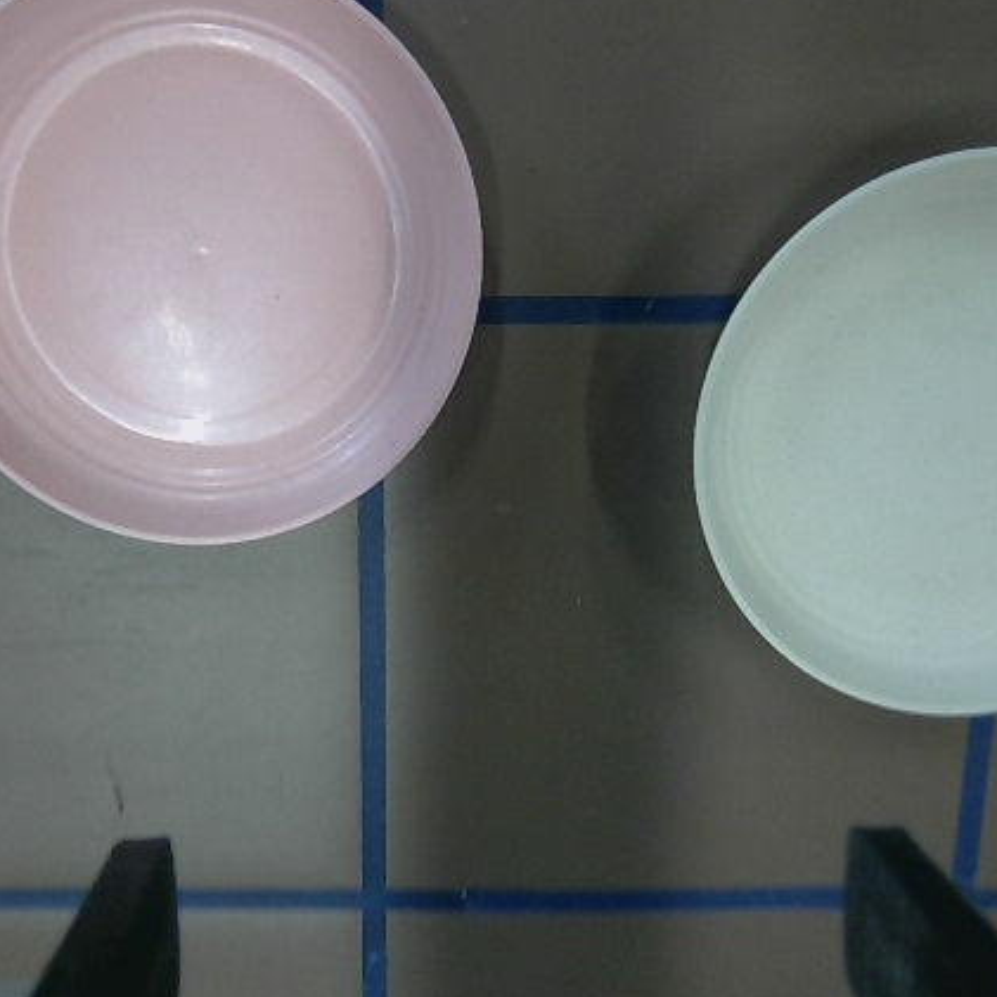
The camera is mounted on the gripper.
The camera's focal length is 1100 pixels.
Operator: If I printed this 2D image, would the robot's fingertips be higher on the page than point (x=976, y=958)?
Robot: yes
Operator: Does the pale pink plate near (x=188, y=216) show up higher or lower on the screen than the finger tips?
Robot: higher
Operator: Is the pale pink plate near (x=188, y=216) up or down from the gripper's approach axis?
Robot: up
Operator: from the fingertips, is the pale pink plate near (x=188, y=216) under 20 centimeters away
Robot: no
